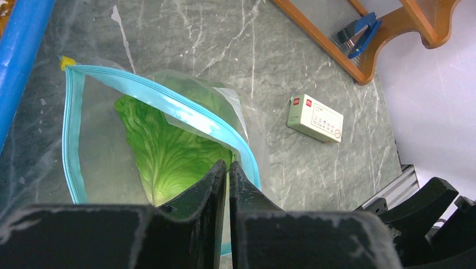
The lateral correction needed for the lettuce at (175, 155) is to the left.
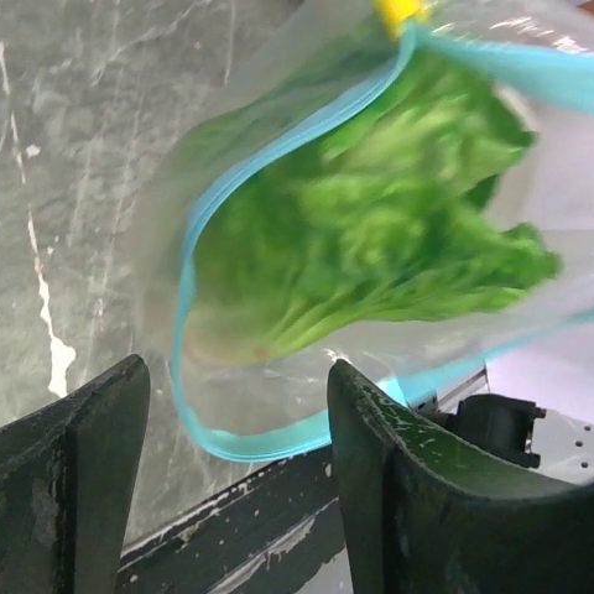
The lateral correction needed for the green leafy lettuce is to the right.
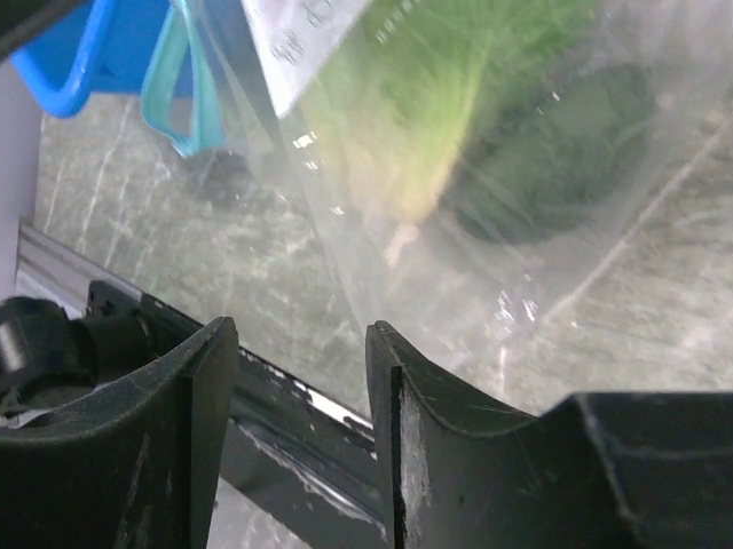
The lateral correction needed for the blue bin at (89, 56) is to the left.
